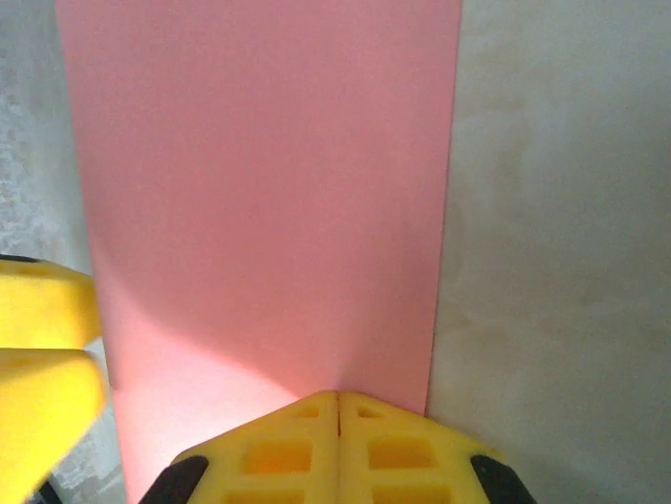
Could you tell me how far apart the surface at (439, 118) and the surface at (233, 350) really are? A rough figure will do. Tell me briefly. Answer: The Euclidean distance from the surface at (439, 118) to the surface at (233, 350) measures 3 inches.
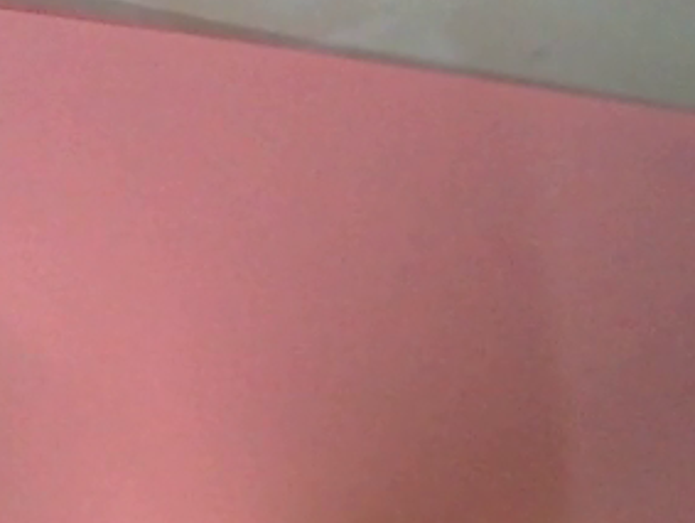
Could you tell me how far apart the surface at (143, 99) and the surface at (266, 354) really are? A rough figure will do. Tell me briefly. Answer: The Euclidean distance from the surface at (143, 99) to the surface at (266, 354) measures 1 inch.
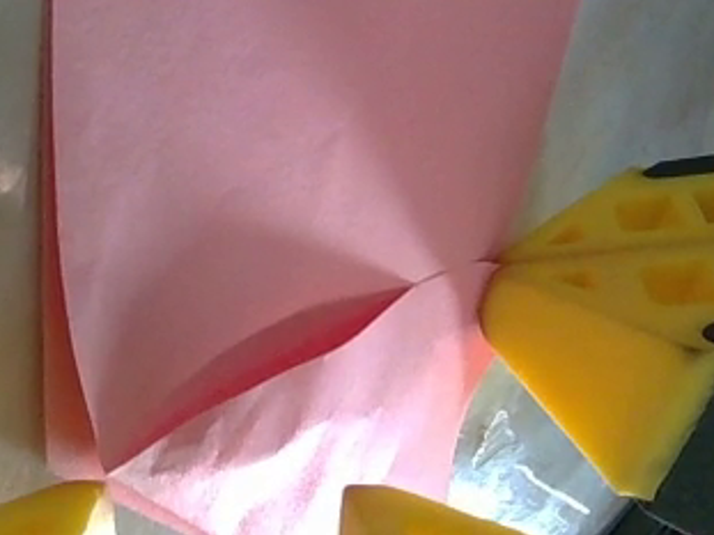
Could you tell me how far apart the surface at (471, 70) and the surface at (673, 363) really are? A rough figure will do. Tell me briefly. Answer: The Euclidean distance from the surface at (471, 70) to the surface at (673, 363) measures 2 inches.
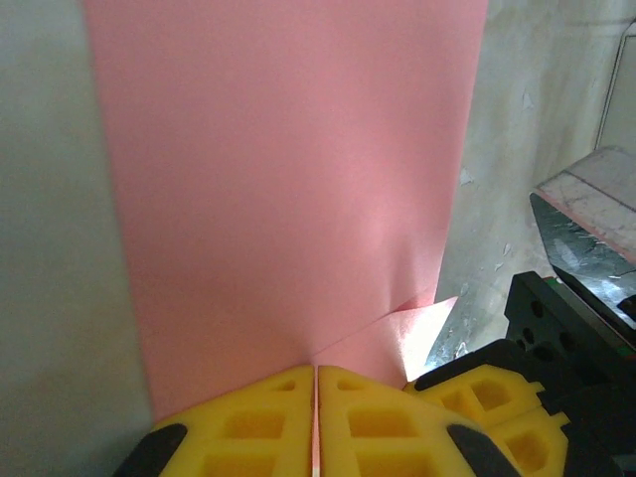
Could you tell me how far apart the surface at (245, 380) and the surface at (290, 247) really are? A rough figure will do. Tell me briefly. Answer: The Euclidean distance from the surface at (245, 380) to the surface at (290, 247) measures 1 inch.
